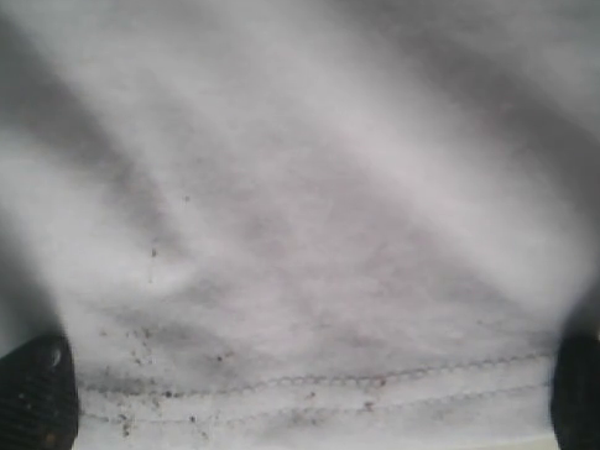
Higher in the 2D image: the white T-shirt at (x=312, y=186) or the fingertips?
the white T-shirt at (x=312, y=186)
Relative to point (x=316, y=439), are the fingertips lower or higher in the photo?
higher
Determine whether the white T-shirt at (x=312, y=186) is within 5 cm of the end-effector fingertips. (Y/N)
Y
